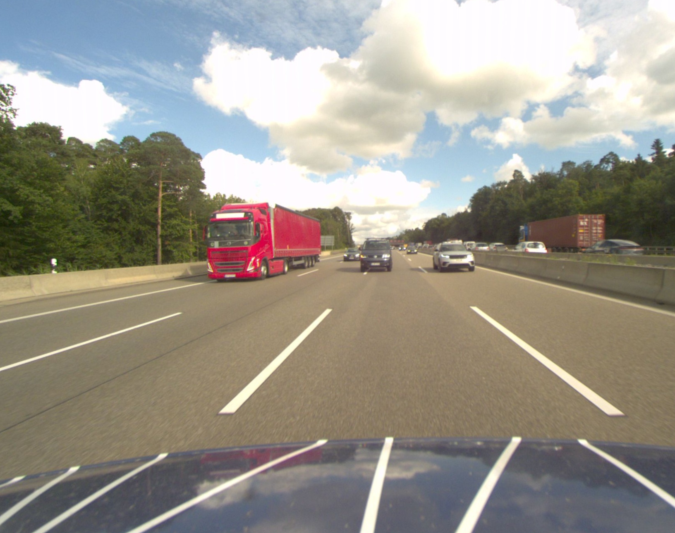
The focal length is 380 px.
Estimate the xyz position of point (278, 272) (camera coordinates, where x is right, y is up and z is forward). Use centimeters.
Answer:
(-311, -29, 2212)

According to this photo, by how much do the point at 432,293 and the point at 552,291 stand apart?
3.92 meters

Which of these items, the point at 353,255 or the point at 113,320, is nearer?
the point at 113,320

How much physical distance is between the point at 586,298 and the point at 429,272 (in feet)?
37.2

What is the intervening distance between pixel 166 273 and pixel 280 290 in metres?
10.4

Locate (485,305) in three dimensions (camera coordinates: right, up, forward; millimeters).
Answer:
(3957, -1034, 9527)

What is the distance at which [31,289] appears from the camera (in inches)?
596

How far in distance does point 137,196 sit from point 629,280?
65.2 m

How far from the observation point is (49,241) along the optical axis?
170 ft

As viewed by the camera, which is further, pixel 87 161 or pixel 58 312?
pixel 87 161

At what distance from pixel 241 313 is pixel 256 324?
5.90 ft

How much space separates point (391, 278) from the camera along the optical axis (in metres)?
18.4

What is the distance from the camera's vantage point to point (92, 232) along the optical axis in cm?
5635

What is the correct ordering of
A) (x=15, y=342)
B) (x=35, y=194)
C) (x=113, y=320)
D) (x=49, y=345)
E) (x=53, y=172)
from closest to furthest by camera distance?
(x=49, y=345) < (x=15, y=342) < (x=113, y=320) < (x=35, y=194) < (x=53, y=172)

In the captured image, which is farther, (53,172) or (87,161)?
(87,161)

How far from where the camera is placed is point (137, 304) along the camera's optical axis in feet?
43.7

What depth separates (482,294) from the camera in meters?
11.7

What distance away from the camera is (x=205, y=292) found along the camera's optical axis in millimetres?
15924

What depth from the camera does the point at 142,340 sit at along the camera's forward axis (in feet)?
25.8

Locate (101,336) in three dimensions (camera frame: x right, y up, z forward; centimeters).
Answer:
(-465, -139, 847)

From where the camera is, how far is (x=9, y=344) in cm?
815

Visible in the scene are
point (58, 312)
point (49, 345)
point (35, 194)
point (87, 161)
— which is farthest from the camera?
point (87, 161)

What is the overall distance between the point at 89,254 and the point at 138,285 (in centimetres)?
4298
